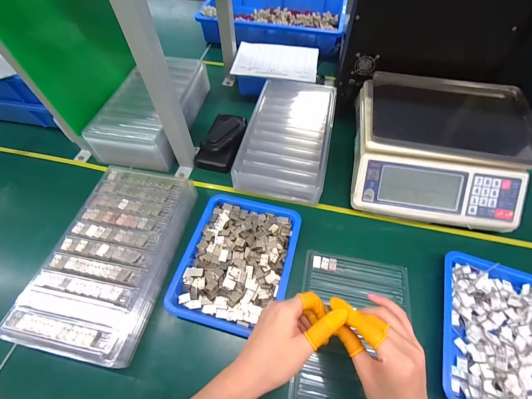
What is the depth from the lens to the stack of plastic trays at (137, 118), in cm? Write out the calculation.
Edge pixels: (174, 56), (119, 165)
Physical span across the view ≈ 28.4 cm
Span in the image = √((174 − 119)² + (165 − 56)²) = 122 px
Focal length ≈ 260 px
Depth = focal length × physical span / span in the image = 260 × 28.4 / 122 = 60.5 cm
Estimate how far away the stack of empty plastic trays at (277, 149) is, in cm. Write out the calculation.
Edge pixels: (292, 80), (274, 198)
Physical span across the view ≈ 25.7 cm
Span in the image = √((292 − 274)² + (198 − 80)²) = 119 px
Depth = focal length × physical span / span in the image = 260 × 25.7 / 119 = 56.2 cm
